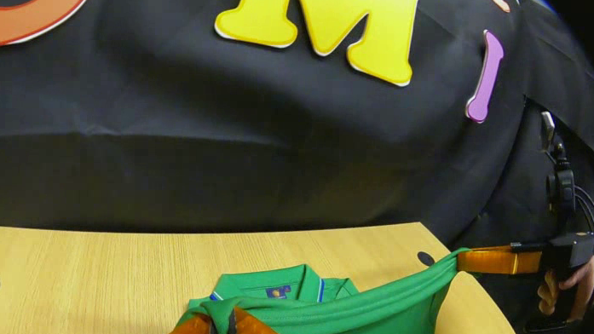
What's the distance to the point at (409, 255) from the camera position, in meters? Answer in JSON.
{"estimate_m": 0.516}
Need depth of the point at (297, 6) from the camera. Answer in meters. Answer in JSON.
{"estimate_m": 0.323}
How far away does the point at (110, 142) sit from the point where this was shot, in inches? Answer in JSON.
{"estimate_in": 11.7}
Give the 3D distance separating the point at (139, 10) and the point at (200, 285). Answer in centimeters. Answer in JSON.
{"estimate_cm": 41.8}
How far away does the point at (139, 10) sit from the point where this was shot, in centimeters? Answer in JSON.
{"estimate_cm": 24.0}
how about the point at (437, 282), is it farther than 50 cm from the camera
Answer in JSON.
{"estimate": false}
